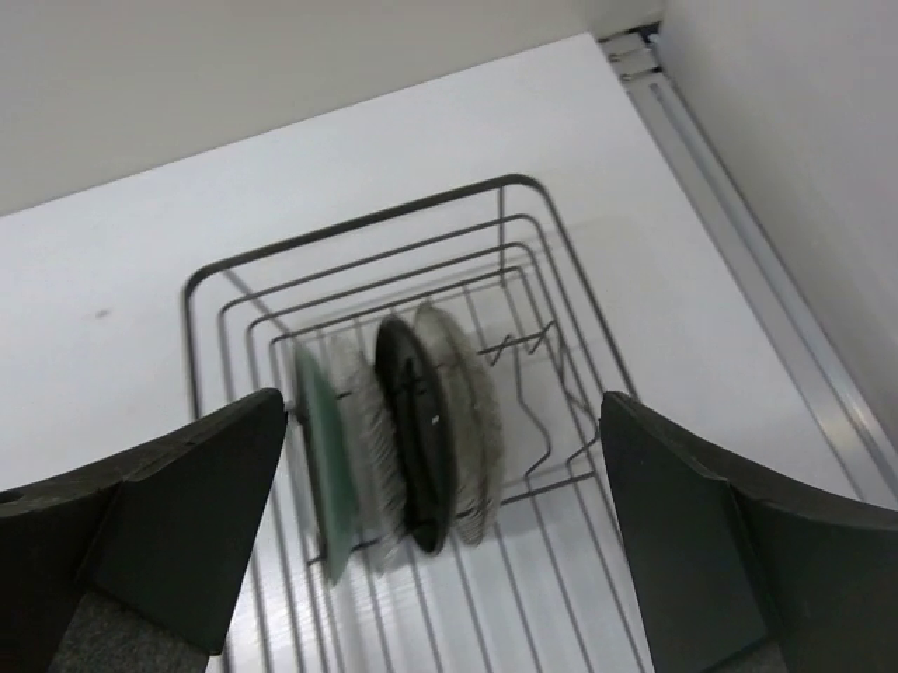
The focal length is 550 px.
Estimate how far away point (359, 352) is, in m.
0.336
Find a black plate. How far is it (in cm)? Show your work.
Position in the image: (407, 372)
Edge pixels: (396, 317), (443, 545)
Size in pixels = sqrt((443 - 396)^2 + (545 - 317)^2) = 233 px
True size ≈ 13.0 cm
Depth = focal length * true size / size in pixels = 550 * 13.0 / 233 = 30.7 cm
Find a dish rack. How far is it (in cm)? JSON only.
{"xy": [538, 599], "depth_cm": 37.2}
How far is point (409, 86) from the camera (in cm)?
54.8
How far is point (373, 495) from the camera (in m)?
0.302
